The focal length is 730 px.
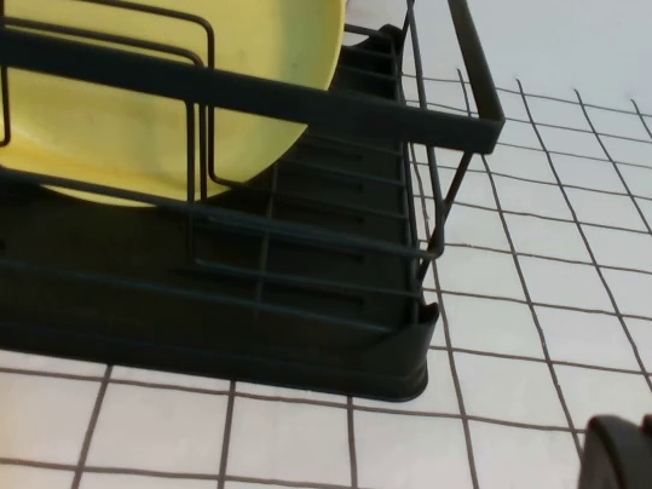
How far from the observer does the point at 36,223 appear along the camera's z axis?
35.3 cm

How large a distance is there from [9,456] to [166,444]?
5.7cm

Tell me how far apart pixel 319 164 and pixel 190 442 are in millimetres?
199

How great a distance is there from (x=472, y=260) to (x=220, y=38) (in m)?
0.18

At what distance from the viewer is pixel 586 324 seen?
0.40 meters

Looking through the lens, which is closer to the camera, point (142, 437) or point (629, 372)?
point (142, 437)

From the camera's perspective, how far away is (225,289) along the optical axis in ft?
1.13

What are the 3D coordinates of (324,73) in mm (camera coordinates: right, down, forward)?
(-1, -78, 336)

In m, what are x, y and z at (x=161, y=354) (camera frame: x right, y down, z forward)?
(-0.071, 0.048, 0.317)

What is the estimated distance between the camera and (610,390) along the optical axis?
1.196 ft

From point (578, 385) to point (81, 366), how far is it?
0.773 ft

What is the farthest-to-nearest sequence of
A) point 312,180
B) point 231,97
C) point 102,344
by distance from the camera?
point 312,180 → point 102,344 → point 231,97

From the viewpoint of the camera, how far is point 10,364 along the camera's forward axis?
0.996 ft

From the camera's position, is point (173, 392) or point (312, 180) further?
point (312, 180)

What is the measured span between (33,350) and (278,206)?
0.15m

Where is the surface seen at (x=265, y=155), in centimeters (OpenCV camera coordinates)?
(-3.1, -4.5, 37.4)

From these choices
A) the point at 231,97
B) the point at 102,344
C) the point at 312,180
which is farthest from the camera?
the point at 312,180

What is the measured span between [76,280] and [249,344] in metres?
0.08

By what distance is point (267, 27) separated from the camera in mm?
342

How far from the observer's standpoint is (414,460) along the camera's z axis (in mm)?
309

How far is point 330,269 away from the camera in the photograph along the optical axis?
37.0 cm

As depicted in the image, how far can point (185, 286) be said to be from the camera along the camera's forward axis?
34.2cm
